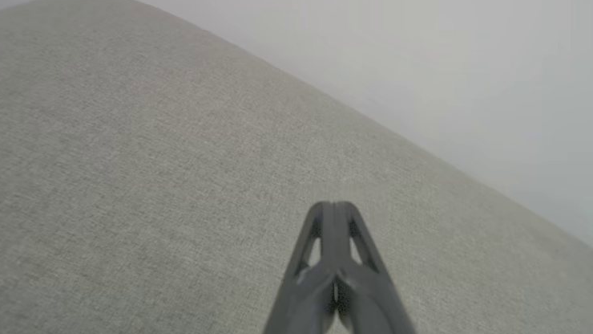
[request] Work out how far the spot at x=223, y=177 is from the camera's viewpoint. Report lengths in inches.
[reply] about 10.8 inches
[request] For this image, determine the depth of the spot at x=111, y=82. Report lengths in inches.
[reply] about 12.2 inches
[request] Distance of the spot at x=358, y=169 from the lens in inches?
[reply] about 13.7 inches
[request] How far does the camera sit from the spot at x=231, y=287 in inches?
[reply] about 8.5 inches
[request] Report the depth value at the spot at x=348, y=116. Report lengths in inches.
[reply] about 17.2 inches
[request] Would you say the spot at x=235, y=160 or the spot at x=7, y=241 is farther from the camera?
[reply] the spot at x=235, y=160
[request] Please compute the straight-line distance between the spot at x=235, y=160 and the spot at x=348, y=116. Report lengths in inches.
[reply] about 7.3 inches
